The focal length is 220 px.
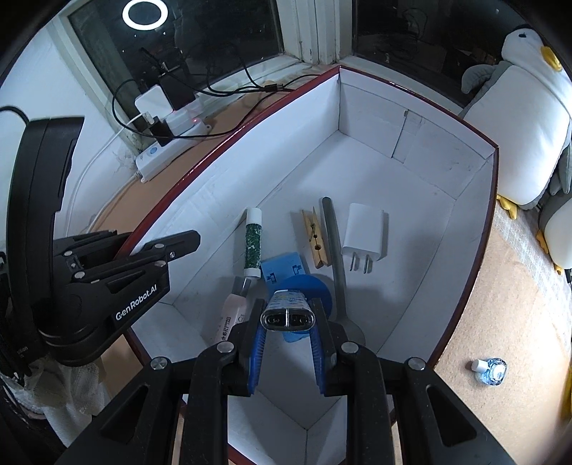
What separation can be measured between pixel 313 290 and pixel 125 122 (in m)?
0.368

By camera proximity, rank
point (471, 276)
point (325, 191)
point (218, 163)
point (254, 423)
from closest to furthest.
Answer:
1. point (471, 276)
2. point (254, 423)
3. point (218, 163)
4. point (325, 191)

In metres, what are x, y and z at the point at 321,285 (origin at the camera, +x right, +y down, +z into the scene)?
(0.028, 0.030, 0.177)

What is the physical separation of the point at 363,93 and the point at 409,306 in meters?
0.228

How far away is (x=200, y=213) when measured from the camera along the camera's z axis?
0.172 m

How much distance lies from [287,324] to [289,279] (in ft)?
0.257

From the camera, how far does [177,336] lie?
15.5cm

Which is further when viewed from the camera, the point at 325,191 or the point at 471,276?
the point at 325,191

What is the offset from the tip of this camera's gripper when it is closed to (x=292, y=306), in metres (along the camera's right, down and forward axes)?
(0.002, -0.007, -0.020)

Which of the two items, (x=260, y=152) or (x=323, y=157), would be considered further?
(x=323, y=157)

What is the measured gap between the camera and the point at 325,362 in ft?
0.236

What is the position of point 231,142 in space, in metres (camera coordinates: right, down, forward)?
(-0.041, -0.080, 0.149)

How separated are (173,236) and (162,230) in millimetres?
11

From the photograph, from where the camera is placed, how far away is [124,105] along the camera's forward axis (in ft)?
0.709

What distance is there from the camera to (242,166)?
0.178 metres

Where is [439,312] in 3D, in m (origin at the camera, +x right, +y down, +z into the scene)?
(0.091, 0.038, 0.105)

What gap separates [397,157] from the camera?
0.772 ft

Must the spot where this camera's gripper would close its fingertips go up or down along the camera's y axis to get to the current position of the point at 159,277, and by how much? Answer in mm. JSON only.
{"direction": "up", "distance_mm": 20}

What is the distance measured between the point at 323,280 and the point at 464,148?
0.663 feet

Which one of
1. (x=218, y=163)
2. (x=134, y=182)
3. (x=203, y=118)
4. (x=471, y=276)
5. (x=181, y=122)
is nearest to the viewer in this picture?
(x=471, y=276)

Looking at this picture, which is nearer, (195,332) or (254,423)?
(254,423)

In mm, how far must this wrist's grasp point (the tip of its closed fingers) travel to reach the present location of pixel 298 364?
79

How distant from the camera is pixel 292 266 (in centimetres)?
19.9

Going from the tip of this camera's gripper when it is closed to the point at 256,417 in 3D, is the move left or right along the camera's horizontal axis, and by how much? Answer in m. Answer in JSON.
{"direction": "left", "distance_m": 0.023}

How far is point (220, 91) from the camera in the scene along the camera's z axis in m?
0.303

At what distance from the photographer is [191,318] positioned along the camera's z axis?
20.0cm

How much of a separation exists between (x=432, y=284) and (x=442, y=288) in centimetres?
2.8
